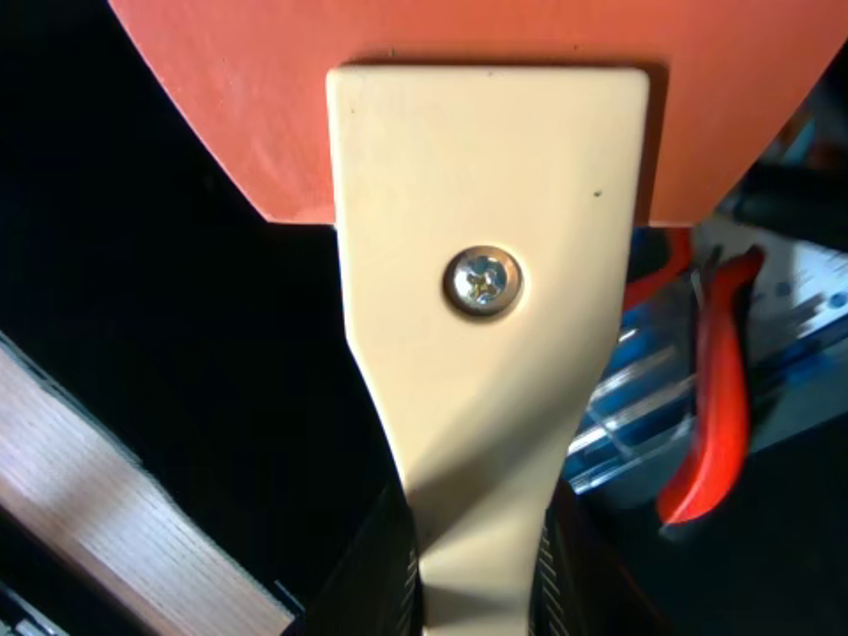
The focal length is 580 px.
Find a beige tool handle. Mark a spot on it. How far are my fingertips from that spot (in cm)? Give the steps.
Where the fingertips would meet: at (469, 526), depth: about 9.5 cm
Beige tool handle: at (484, 152), depth: about 6.3 cm
Forward = object depth - fingertip depth = 6.3 - 9.5 = -3.2 cm
Right of the fingertips: about 0.2 cm
Down from the fingertips: about -5.3 cm
Distance = sqrt(forward^2 + right^2 + down^2) = sqrt((-3.2)^2 + 0.2^2 + (-5.3)^2) = 6.2 cm
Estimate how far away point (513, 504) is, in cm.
8.0
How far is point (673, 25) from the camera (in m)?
0.061
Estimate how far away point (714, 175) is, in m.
0.069
